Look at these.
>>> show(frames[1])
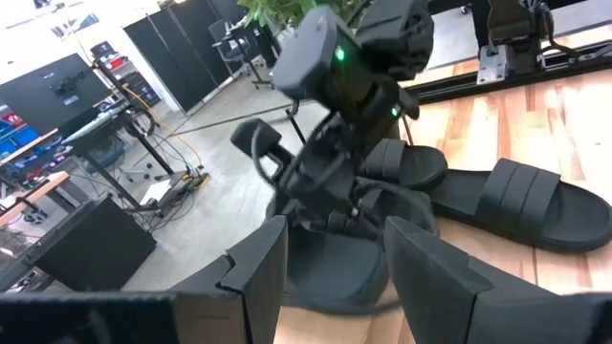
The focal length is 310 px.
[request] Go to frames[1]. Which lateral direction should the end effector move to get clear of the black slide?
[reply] left
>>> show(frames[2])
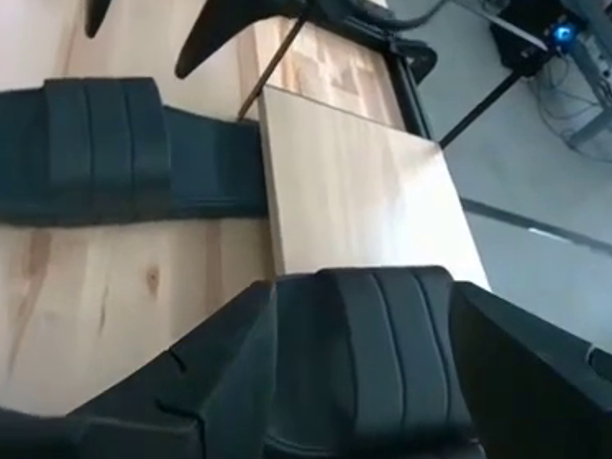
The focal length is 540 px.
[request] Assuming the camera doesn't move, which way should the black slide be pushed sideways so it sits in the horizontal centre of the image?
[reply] right
